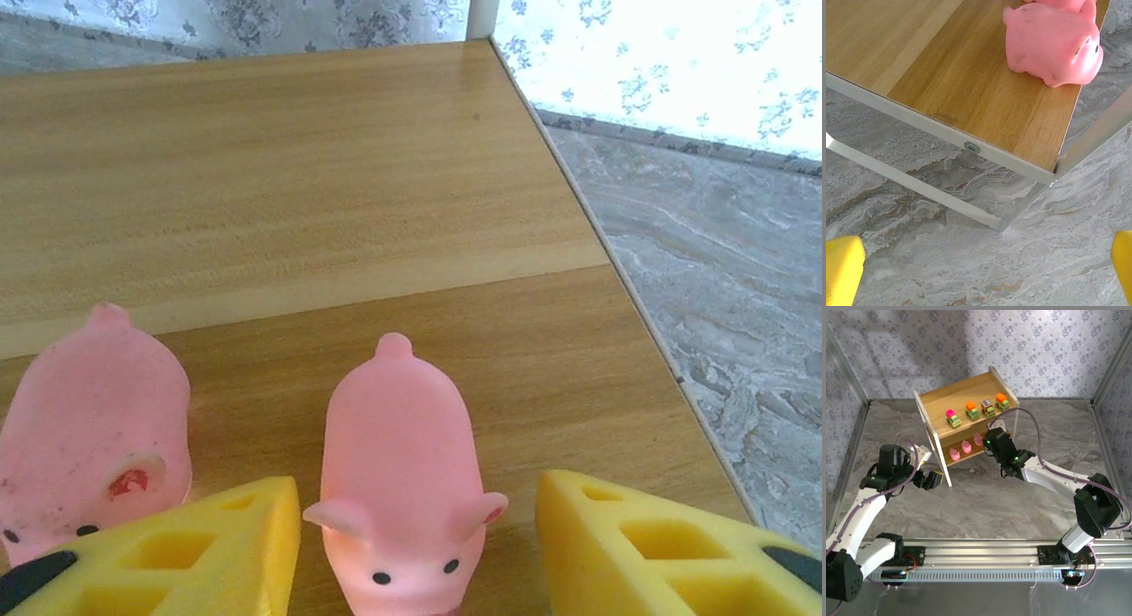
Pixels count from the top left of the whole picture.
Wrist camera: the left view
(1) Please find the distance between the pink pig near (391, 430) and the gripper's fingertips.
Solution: around 0.7 inches
